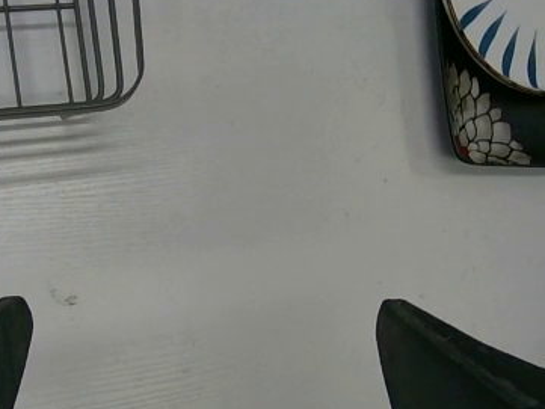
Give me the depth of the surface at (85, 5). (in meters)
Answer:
0.374
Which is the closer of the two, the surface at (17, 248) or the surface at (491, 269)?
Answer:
surface at (17, 248)
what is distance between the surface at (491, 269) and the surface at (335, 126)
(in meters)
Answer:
0.162
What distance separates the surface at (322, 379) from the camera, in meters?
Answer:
0.406
